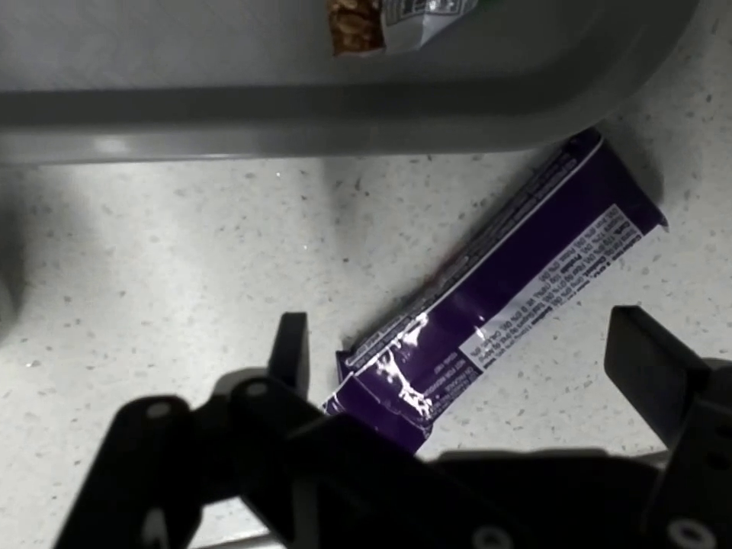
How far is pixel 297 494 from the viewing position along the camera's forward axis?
0.093 metres

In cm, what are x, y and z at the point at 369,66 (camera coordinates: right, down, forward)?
(0.1, -6.5, 17.4)

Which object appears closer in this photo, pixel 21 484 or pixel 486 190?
pixel 486 190

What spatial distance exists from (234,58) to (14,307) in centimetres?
12.1

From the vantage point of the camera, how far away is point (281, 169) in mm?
188

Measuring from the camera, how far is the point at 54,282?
0.647ft

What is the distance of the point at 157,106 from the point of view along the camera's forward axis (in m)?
0.167

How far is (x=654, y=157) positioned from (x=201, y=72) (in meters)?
0.155

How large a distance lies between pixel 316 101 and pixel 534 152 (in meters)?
0.076

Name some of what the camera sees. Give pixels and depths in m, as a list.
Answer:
- purple packet [508, 283]: 0.188 m

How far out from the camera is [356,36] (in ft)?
0.515

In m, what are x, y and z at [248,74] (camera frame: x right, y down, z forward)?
(-0.037, -0.063, 0.172)

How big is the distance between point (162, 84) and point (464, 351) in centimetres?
13.3

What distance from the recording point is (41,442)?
0.730ft

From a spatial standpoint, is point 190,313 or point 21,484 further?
point 21,484

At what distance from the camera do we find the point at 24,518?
23.7 cm

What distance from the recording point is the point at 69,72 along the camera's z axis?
0.168 meters

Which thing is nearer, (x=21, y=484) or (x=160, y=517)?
(x=160, y=517)
